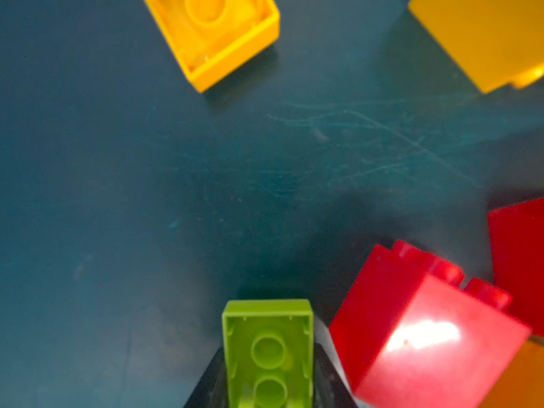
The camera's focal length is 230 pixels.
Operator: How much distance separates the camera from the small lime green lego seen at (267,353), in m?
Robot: About 0.076 metres
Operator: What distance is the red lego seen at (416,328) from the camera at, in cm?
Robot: About 6.0 centimetres
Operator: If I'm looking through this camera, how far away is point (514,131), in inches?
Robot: About 3.3 inches
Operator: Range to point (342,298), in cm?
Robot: About 9.1 centimetres
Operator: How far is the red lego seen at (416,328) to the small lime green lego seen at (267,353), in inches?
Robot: About 1.8 inches
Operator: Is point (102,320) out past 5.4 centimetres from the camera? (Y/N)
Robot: Y
